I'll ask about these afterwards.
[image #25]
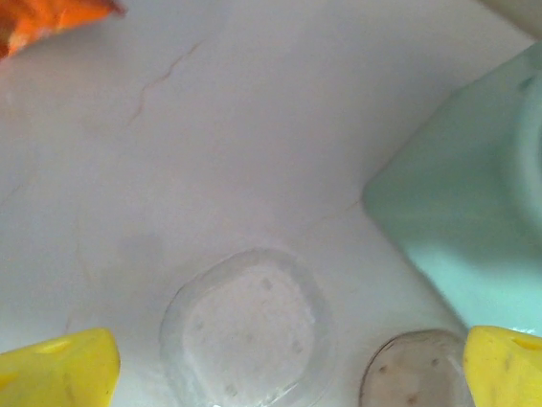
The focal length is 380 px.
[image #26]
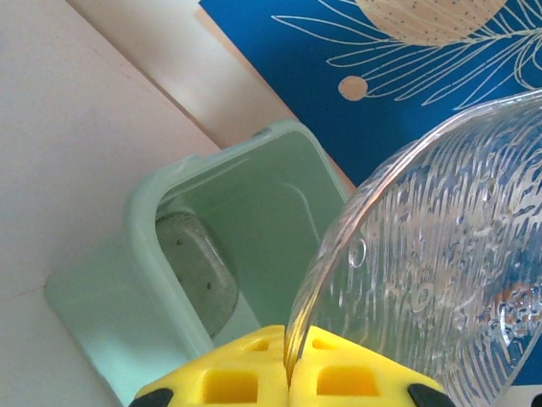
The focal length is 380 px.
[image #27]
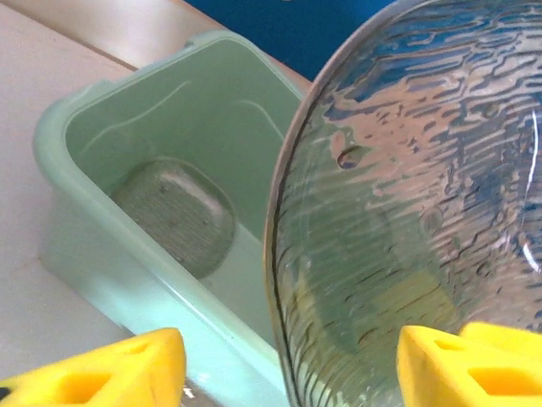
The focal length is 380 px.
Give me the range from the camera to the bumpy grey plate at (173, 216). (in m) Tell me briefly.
Looks like 0.454 metres.

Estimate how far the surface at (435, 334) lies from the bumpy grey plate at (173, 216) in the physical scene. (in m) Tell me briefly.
Just about 0.402 metres.

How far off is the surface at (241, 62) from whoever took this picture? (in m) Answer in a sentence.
I'd estimate 0.381 metres.

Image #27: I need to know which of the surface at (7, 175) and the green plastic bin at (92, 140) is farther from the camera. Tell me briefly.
Farther: the surface at (7, 175)

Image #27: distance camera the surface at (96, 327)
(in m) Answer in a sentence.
I'd say 0.358 metres.

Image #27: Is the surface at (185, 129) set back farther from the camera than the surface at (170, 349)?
Yes

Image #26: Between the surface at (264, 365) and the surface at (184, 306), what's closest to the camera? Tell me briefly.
Looks like the surface at (264, 365).

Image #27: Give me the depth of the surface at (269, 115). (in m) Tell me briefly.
Looks like 0.412 metres.

